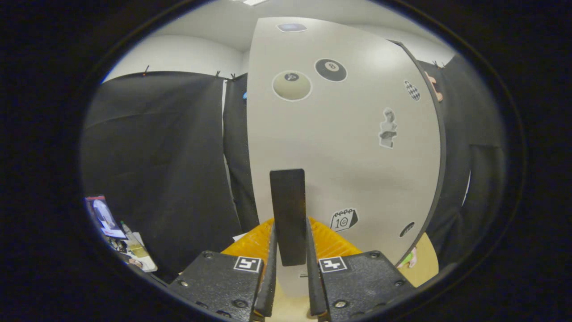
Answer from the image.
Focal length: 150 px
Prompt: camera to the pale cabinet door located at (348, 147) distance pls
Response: The pale cabinet door located at (348, 147) sits about 15.7 cm away.

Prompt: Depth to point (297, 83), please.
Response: Roughly 14.2 cm.

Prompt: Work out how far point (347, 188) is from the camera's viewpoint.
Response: Roughly 16.2 cm from the viewpoint.

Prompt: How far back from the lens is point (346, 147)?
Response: Estimated at 15.7 cm.

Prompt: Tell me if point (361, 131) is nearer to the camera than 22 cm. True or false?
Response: true

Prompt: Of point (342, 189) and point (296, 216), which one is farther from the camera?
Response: Probably point (342, 189).

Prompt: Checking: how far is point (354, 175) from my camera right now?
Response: Depth: 16.1 cm.

